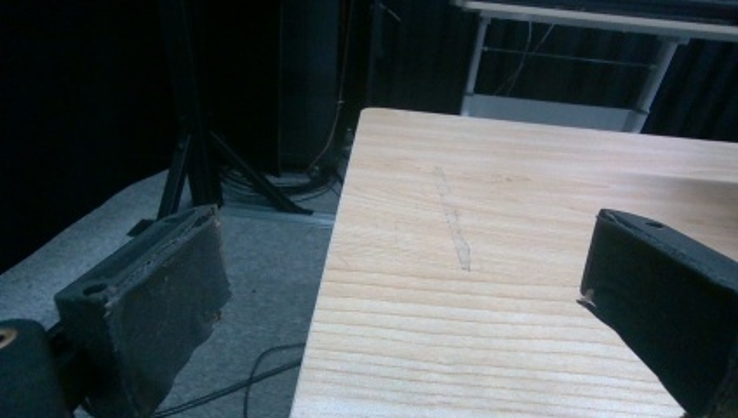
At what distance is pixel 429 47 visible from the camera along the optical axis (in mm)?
1310

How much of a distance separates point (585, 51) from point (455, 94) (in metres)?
0.446

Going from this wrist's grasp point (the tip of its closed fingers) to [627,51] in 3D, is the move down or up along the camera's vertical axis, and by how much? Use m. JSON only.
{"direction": "up", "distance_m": 0.538}

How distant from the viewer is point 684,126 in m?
1.410

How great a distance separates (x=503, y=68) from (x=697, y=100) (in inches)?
28.93

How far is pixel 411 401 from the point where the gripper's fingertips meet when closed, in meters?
0.071

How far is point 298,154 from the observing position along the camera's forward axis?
138.2 centimetres

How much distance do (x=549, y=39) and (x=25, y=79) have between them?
1.426 metres

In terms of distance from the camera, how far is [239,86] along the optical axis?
3.952 ft

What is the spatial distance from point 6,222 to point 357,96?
1014 millimetres

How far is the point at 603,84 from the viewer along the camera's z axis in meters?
1.309

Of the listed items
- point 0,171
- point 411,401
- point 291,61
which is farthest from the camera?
point 291,61

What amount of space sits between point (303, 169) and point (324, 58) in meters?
0.405

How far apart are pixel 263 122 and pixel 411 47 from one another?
57.4cm

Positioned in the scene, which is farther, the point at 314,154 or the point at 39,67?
the point at 314,154

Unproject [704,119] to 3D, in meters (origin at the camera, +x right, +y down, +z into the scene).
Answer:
(1.244, -0.335, 1.394)

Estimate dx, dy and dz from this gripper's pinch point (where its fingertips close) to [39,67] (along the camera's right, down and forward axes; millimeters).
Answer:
(-718, -313, 692)

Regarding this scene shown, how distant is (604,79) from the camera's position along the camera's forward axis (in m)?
1.302

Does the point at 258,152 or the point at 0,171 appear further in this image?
the point at 258,152

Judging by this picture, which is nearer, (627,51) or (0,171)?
(0,171)

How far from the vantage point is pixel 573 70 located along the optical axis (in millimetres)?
1291

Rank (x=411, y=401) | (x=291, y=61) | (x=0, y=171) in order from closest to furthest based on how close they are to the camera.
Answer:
(x=411, y=401)
(x=0, y=171)
(x=291, y=61)

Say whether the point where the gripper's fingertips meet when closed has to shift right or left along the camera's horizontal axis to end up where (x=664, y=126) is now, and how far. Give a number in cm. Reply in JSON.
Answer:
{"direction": "right", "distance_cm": 110.2}

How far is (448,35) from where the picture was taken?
4.230 feet

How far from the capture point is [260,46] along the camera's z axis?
1.153 metres

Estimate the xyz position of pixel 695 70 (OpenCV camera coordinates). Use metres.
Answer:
(1.146, -0.488, 1.319)

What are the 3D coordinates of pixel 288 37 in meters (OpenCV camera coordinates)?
(-0.251, -0.531, 1.163)
